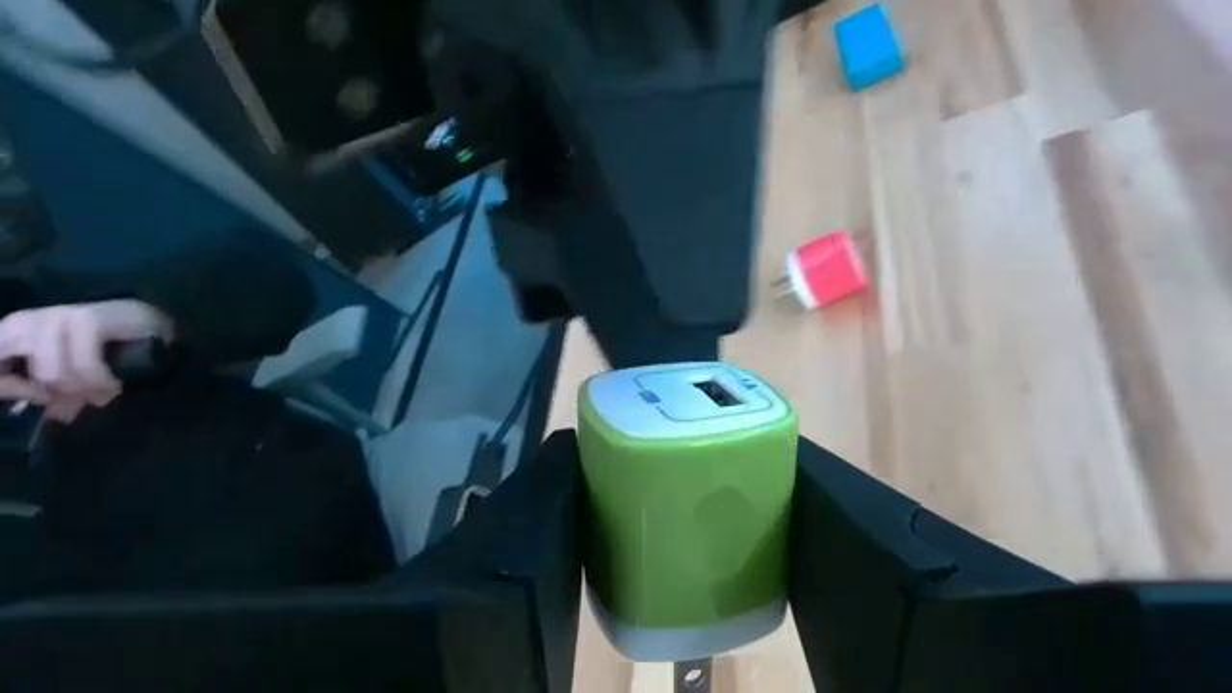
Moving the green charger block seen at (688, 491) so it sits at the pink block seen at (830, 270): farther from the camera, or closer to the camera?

Farther.

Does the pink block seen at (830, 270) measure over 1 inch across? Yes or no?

Yes.

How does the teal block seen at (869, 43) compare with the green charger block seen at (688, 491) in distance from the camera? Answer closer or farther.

Farther.

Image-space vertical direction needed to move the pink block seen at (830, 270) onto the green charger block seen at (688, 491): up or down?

Down.

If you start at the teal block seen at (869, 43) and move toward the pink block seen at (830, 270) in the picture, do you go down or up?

Down.

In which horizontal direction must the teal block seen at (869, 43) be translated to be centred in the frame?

Left.

